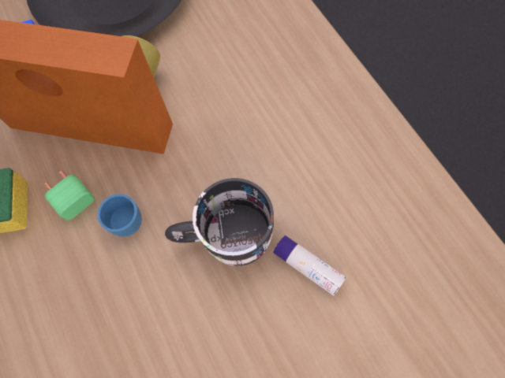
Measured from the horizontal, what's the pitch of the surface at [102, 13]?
0 deg
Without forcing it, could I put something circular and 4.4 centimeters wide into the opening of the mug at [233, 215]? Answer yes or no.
yes
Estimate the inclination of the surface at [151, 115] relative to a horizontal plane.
90 deg
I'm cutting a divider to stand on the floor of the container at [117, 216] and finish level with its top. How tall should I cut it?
2.4 centimeters
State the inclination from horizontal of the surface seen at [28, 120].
90 deg
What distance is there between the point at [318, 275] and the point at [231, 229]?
9.8 centimeters
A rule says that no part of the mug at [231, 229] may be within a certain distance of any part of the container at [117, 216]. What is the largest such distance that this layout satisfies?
3.7 centimeters
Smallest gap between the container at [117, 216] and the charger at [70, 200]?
2.2 centimeters
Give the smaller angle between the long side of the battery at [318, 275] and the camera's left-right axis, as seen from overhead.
37 deg
